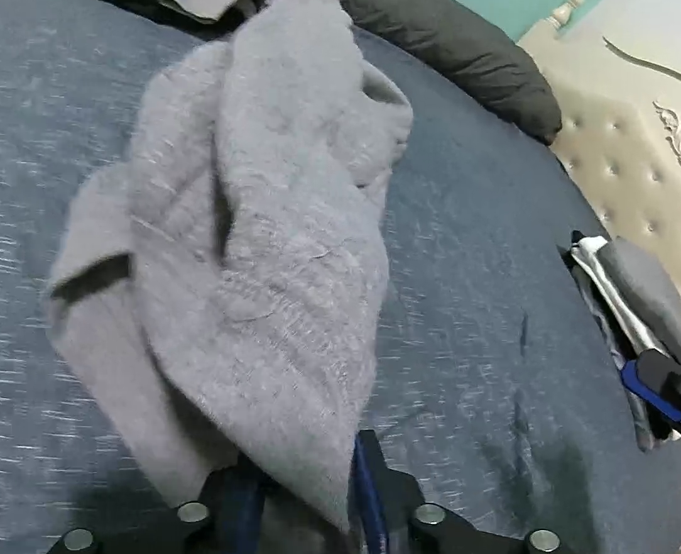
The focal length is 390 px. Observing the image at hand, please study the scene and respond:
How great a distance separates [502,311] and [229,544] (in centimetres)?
36.0

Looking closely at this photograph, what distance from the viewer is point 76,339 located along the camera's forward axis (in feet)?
0.470

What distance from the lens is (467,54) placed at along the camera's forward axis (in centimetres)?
78.7

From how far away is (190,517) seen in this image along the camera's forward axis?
6.7 cm

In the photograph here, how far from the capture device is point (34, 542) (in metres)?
0.084

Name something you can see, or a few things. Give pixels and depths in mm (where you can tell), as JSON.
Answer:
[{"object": "grey sweater", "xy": [258, 234]}, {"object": "tufted headboard", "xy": [654, 171]}, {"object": "rolled dark duvet", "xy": [446, 39], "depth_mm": 757}]

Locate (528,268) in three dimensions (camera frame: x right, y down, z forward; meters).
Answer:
(0.251, -0.018, 0.475)

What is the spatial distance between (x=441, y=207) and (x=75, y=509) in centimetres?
41.1

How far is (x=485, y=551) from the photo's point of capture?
0.193ft

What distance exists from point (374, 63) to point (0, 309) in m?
0.685

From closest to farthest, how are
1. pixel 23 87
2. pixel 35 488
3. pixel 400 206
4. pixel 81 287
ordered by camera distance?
pixel 35 488 < pixel 81 287 < pixel 23 87 < pixel 400 206

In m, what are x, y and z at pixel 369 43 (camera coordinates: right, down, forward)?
(0.068, -0.489, 0.701)

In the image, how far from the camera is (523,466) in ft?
0.864

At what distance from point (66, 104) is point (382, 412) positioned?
0.303 meters

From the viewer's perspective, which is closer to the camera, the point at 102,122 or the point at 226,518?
the point at 226,518

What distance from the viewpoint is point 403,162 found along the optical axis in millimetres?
423

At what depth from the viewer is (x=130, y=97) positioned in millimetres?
245

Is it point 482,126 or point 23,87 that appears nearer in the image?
point 23,87
